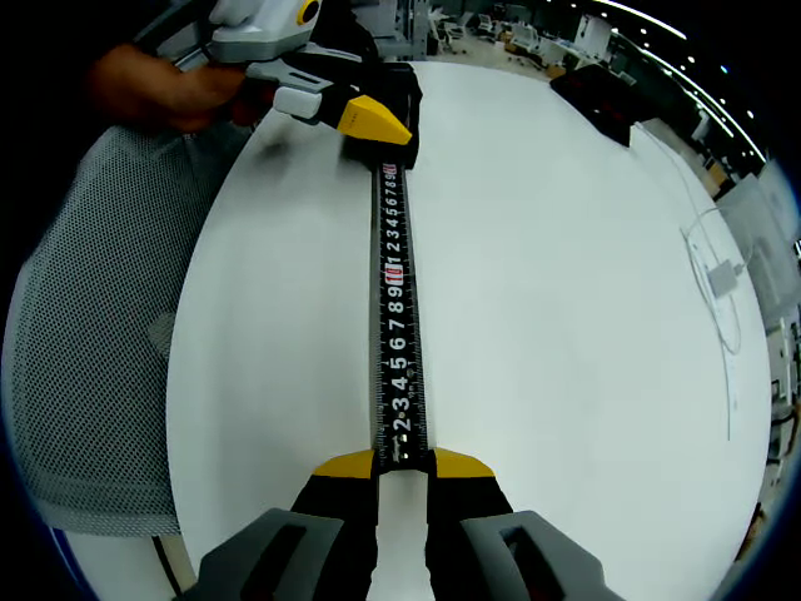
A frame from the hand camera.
estimated depth of the tape measure at 402,432	108mm
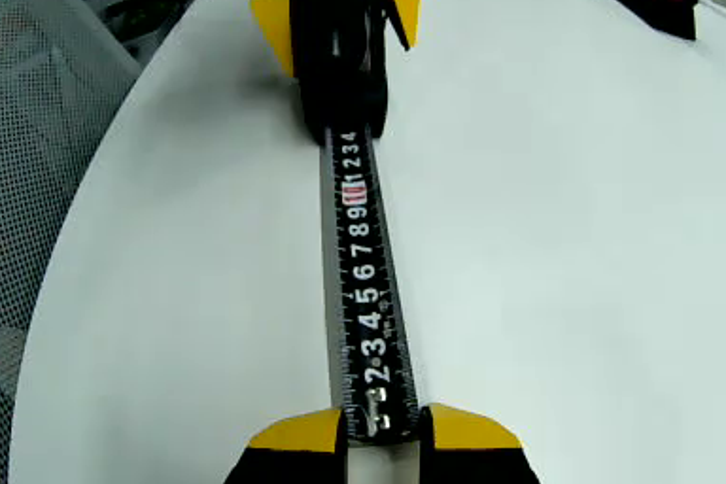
estimated depth of the tape measure at 373,348	128mm
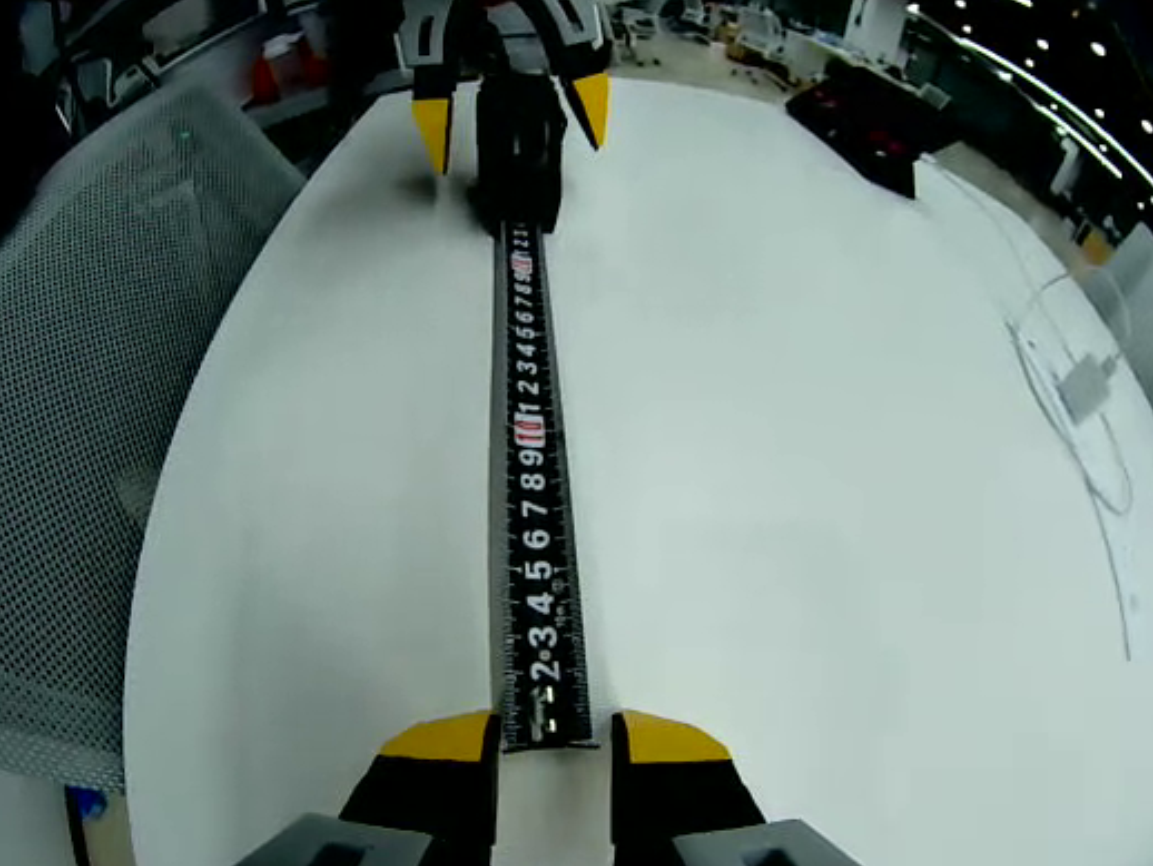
estimated depth of the tape measure at 533,519	152mm
